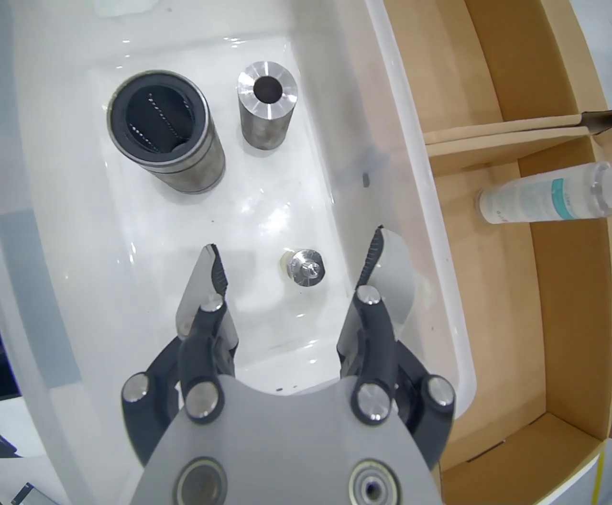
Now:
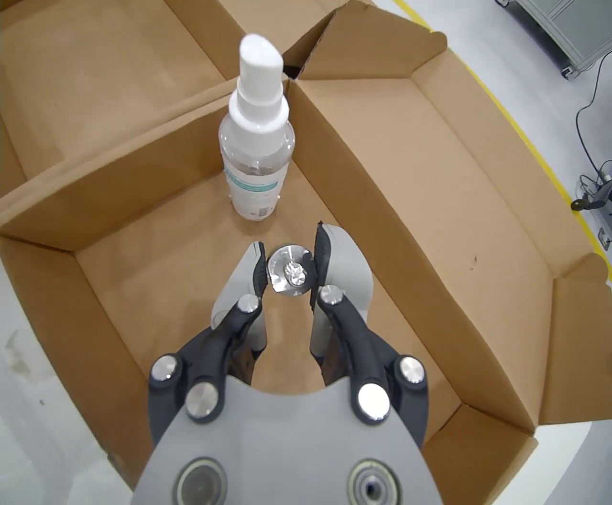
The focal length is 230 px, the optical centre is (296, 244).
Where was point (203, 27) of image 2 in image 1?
[505, 34]
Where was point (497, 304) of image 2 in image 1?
out of view
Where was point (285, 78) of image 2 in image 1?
[585, 130]
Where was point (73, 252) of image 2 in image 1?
hidden
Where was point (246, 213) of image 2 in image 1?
[497, 217]
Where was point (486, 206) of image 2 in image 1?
out of view
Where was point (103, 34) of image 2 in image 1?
out of view
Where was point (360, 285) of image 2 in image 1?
moved
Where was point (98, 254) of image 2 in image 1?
hidden
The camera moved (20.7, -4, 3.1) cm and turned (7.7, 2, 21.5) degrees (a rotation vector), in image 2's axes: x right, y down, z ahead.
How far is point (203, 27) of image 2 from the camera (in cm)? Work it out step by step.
In image 1: (505, 34)
Lens distortion: too large to triangulate
Depth ~ 20.6 cm
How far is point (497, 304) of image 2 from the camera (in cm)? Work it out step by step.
In image 1: out of view, so can't triangulate
Depth ~ 17.3 cm
